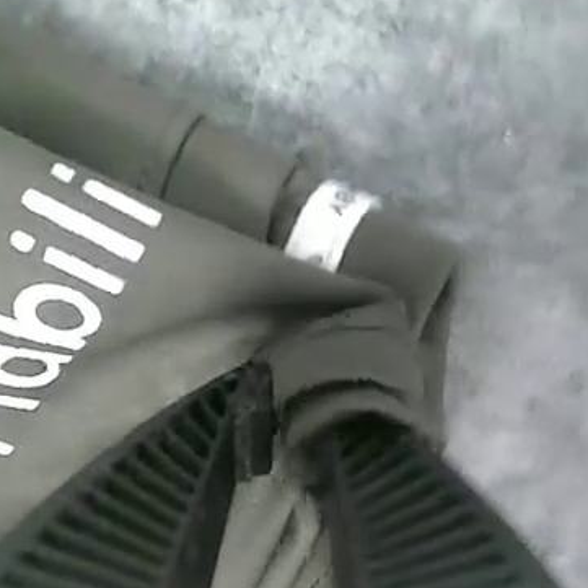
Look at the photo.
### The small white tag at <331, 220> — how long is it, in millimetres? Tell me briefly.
Roughly 15 mm at its longest.

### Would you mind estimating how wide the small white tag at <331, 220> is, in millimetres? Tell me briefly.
roughly 10 mm

